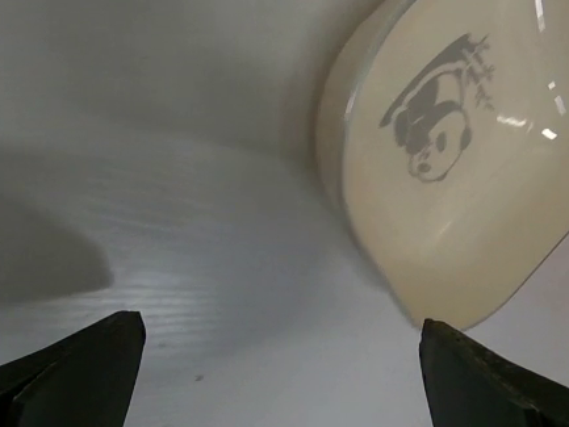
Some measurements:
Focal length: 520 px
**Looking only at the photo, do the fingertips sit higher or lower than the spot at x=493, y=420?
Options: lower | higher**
higher

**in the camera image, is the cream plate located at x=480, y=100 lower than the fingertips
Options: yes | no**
no

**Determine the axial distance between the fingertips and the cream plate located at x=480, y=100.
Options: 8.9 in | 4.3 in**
4.3 in

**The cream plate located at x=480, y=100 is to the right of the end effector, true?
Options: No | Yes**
Yes

